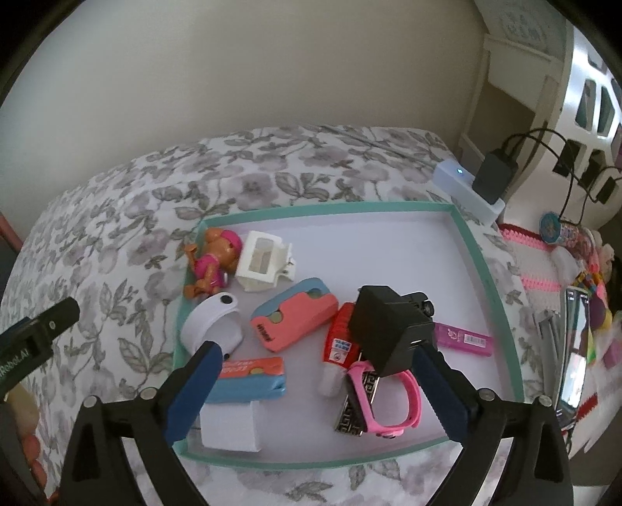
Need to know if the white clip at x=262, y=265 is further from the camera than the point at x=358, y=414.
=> Yes.
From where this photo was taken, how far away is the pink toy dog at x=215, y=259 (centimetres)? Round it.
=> 20 centimetres.
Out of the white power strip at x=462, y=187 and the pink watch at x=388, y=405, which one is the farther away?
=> The white power strip.
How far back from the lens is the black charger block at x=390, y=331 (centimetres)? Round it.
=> 13 centimetres.
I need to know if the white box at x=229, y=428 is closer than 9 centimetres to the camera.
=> No.
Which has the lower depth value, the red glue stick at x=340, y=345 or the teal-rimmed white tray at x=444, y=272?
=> The red glue stick.
